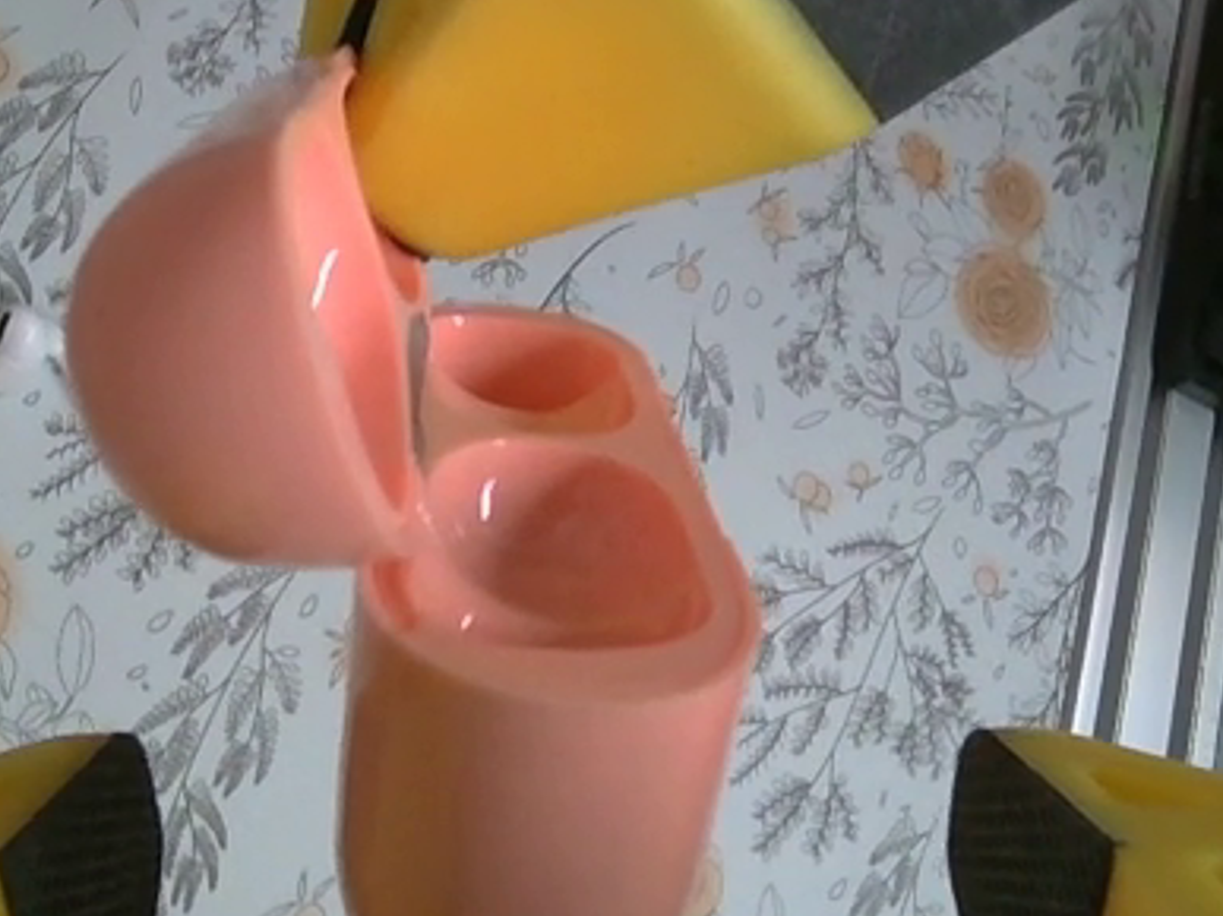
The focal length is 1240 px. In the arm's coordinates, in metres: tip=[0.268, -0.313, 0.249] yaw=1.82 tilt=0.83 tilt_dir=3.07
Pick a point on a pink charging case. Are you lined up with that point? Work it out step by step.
Pink charging case: pixel (273, 383)
Going straight down, the gripper lands at: (555, 790)
Error right in the image ≈ -0.026 m
Error up in the image ≈ 0.022 m
Image right, in the arm's axes = (cos(yaw), sin(yaw)) = (cos(1.82), sin(1.82)) = (-0.247, 0.969)
Image up, in the arm's axes = (-sin(yaw), cos(yaw)) = (-0.969, -0.247)
Move = error right · image right + error up · image up = -0.026 · (-0.247, 0.969) + 0.022 · (-0.969, -0.247) = (-0.015, -0.031) m
Target = tip + move = (0.268, -0.313) + (-0.015, -0.031) = (0.253, -0.344) m
Distance to move = √((-0.015)² + (-0.031)²) = 0.034 m
Lined up (within 0.02 m)? 0.034 ≥ 0.02, so no
